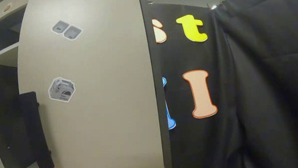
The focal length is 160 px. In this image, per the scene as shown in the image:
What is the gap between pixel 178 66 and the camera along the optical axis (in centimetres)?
99.8

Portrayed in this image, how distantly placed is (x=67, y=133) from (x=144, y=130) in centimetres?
15.1

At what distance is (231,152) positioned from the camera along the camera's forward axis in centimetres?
98.1

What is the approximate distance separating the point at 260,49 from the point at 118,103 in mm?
888

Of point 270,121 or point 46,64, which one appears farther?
point 270,121

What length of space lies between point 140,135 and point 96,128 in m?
0.087

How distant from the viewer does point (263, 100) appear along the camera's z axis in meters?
0.794

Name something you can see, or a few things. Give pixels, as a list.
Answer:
- cabinet (0, 53)

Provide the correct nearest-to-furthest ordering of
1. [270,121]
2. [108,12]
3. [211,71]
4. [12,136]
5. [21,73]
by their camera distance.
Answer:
[21,73]
[108,12]
[12,136]
[270,121]
[211,71]

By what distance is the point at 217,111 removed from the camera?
1016mm

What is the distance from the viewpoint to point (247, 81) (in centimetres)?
91.5

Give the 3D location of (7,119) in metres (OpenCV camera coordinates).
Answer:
(-0.507, 0.099, 0.416)

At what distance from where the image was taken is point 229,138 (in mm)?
1002

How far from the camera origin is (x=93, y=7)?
0.310 metres

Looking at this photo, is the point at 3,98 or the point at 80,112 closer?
the point at 80,112

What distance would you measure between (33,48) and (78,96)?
0.158 metres

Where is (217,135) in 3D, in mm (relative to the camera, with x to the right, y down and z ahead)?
(473, 360, 988)

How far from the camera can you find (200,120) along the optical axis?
968mm
